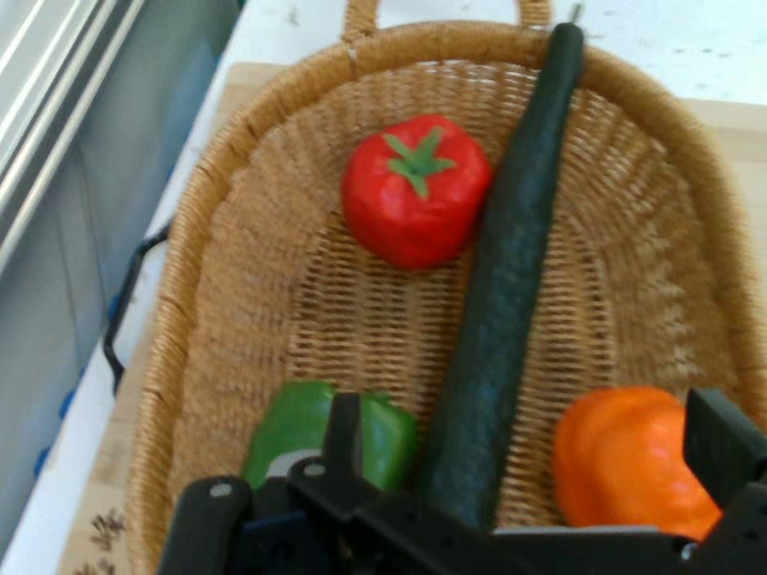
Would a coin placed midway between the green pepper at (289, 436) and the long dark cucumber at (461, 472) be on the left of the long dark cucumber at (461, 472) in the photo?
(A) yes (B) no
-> A
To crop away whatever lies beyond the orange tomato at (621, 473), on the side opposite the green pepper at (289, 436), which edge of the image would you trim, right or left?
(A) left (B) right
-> B
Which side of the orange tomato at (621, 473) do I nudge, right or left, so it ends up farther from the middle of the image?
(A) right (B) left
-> B
